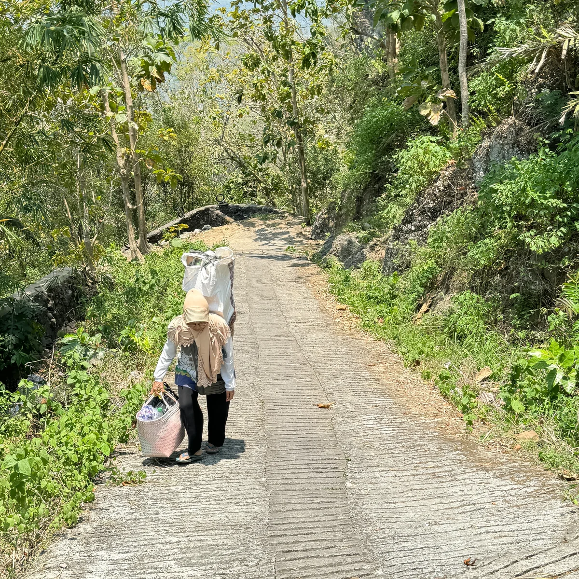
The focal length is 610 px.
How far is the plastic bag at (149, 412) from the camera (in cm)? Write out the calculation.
Opposite edges: (136, 414), (160, 414)
Real span ≈ 19.9 cm
Apparent span = 160 − 136 = 24 px
Distance = focal length × real span / apparent span = 610 × 19.9 / 24 = 505.8 cm
